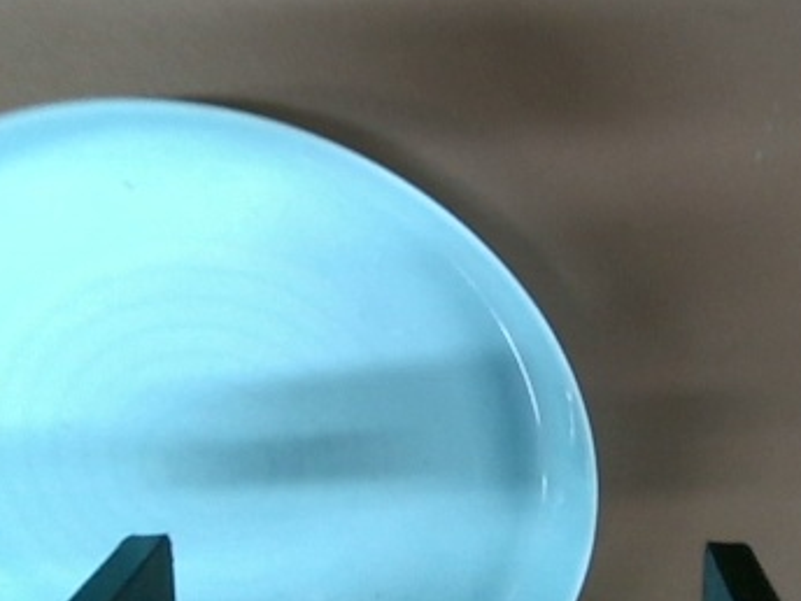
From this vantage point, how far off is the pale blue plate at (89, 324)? ~204 mm.
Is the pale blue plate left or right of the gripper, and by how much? 83 mm left.
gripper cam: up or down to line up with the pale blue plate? Up.
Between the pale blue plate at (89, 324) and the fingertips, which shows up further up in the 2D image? The pale blue plate at (89, 324).
